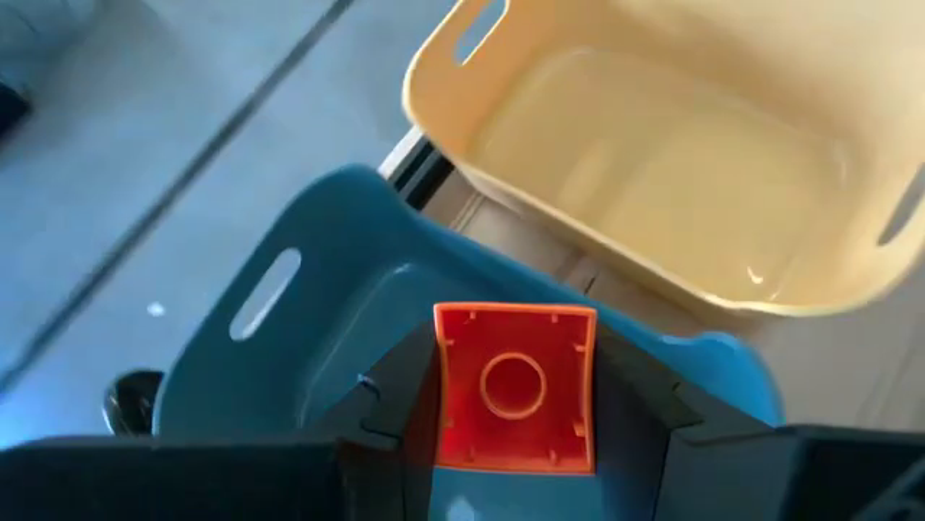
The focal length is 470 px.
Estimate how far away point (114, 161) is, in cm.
153.6
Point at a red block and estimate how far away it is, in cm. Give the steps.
Pixel: (515, 346)
Edges: (513, 471), (516, 305)
Apparent size = sqrt((516 - 513)**2 + (471 - 305)**2) = 166 px
Physical size ~ 3.3 cm
Depth = focal length * physical size / apparent size = 470 * 3.3 / 166 = 9.3 cm
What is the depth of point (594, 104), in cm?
27.7
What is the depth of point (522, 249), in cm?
25.9
